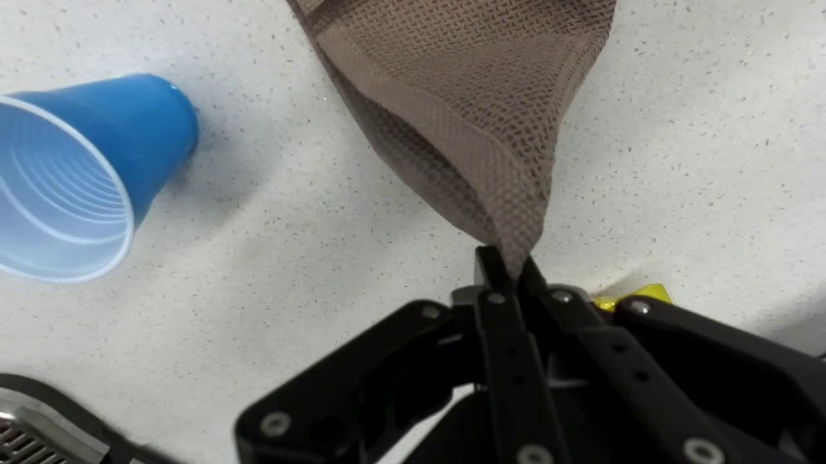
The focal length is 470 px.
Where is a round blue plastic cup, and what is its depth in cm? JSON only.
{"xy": [99, 137], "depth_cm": 20.2}
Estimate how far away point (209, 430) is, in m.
0.486
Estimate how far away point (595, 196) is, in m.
0.342
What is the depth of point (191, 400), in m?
0.461
